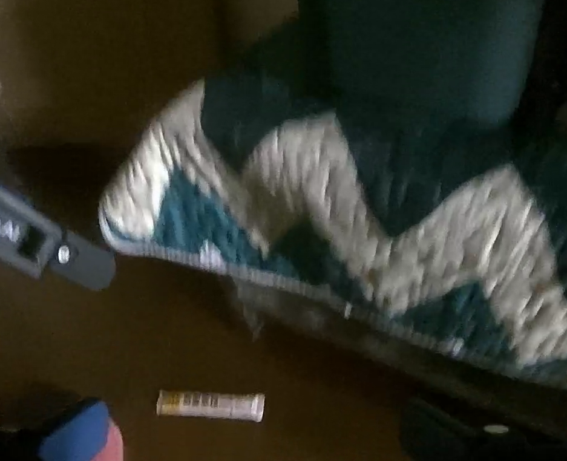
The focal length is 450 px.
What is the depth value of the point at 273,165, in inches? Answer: 13.5 in from the camera.
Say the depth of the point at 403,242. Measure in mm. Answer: Close to 323 mm.
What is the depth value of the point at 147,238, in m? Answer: Approximately 0.474 m.
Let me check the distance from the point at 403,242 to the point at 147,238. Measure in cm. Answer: That's roughly 27.9 cm.
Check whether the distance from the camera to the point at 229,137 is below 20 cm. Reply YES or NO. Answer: NO
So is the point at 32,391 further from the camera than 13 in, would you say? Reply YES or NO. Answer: YES
